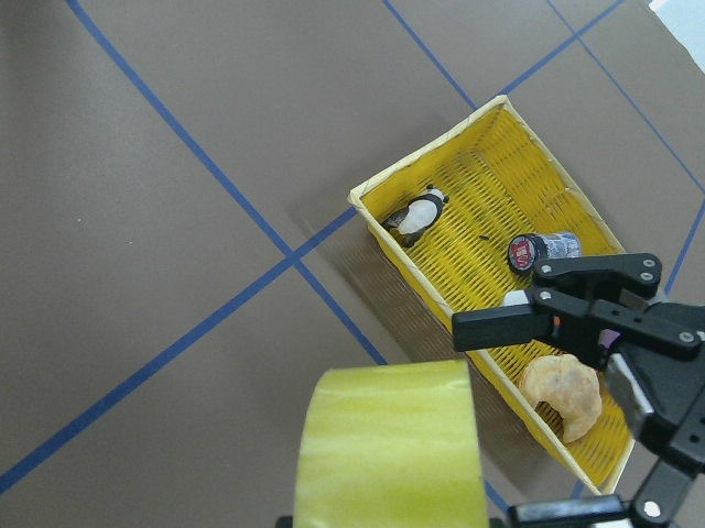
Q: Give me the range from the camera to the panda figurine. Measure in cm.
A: 54.6
